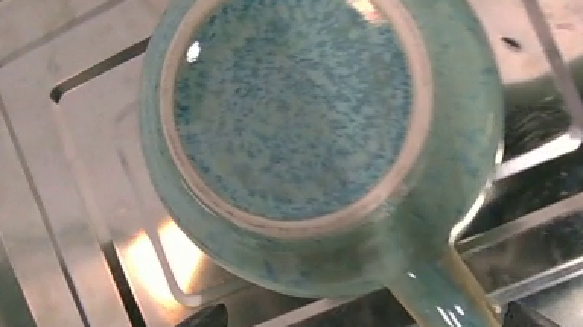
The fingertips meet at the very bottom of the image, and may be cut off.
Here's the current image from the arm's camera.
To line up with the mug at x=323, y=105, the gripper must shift left.
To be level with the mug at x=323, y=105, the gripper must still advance 43 mm.
